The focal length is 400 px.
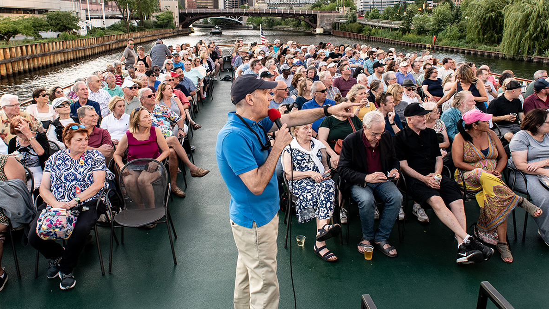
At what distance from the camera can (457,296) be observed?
119 inches

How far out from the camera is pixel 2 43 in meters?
31.6

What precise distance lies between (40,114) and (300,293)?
13.7 ft

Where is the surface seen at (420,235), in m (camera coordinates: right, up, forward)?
(1.43, -0.80, 3.94)

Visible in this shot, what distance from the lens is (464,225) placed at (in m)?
3.54

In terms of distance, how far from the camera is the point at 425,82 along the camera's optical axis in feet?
22.7

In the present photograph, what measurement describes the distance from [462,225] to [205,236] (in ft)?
7.86

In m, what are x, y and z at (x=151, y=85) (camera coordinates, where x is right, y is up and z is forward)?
(-2.22, 1.23, 7.22)

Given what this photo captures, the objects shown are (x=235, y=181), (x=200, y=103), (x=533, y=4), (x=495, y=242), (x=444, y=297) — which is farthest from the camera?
(x=533, y=4)

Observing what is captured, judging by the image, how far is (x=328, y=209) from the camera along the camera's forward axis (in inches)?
144

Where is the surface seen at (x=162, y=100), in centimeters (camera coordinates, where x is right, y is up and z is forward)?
(-164, 78, 585)

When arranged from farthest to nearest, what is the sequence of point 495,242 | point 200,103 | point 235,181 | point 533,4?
point 533,4, point 200,103, point 495,242, point 235,181

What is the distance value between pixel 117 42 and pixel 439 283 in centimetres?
5145

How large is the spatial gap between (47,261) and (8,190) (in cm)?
77

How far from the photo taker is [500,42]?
98.9 feet

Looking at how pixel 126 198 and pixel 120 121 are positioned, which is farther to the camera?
pixel 120 121

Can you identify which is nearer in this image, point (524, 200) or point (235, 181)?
point (235, 181)

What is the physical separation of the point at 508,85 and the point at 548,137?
1536 mm

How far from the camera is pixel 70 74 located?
92.0 ft

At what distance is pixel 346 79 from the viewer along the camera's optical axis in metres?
7.06

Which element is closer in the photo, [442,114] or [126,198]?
[126,198]

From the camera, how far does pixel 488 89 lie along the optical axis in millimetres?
7099

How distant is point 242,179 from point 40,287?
2281 mm
